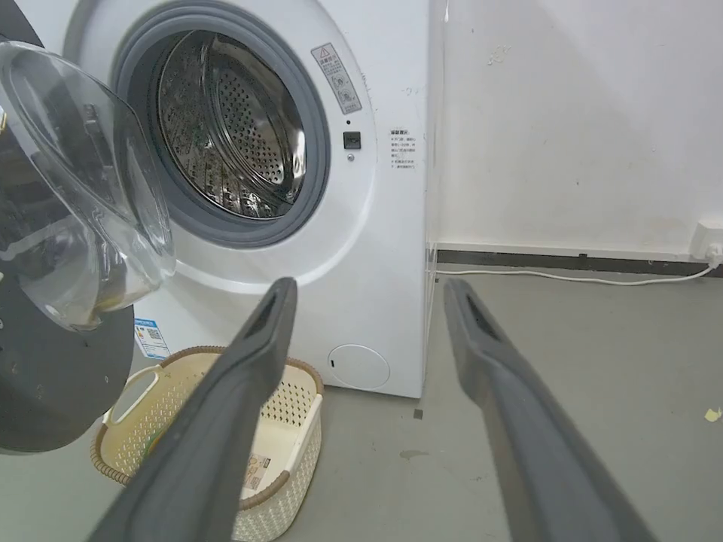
Looking through the camera, the surface at (406, 175) is about 45.9 centimeters away.
When the surface at (437, 454) and the surface at (181, 27) are compared by camera distance, the farther is the surface at (437, 454).
The range from the camera to the surface at (264, 44) is 43.4 centimeters.
